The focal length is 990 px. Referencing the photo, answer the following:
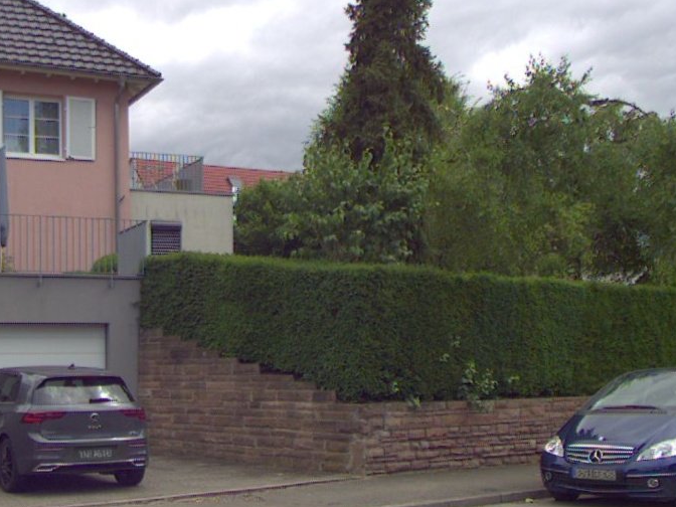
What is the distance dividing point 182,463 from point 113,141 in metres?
11.9

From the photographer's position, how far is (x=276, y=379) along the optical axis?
14.4m

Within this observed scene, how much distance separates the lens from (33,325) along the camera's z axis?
53.2 ft

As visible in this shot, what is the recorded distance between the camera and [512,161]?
22.9 metres

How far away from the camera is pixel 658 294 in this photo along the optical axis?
1895 cm

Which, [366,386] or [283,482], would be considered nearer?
[283,482]

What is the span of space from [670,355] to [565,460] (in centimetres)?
796

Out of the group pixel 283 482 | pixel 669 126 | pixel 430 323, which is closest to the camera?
pixel 283 482

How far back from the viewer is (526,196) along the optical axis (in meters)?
19.8

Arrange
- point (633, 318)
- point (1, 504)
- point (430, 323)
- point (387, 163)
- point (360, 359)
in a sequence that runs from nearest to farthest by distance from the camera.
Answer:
point (1, 504), point (360, 359), point (430, 323), point (387, 163), point (633, 318)

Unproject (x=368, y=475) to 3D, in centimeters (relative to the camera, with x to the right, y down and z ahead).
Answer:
(38, 270, 1267)

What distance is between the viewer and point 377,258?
1402 centimetres

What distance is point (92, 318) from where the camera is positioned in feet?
54.9

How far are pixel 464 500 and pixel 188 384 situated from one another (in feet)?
18.6

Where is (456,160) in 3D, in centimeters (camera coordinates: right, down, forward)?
(213, -164, 1971)

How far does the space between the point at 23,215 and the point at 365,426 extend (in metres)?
12.1

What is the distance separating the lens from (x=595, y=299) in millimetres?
17509

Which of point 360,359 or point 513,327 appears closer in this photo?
point 360,359

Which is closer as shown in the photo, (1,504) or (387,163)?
(1,504)

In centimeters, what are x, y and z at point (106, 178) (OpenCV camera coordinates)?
(-554, -176, 2342)

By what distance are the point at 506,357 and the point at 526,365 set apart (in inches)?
19.9

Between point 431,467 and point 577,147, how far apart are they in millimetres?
8978

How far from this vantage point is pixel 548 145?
2012 centimetres
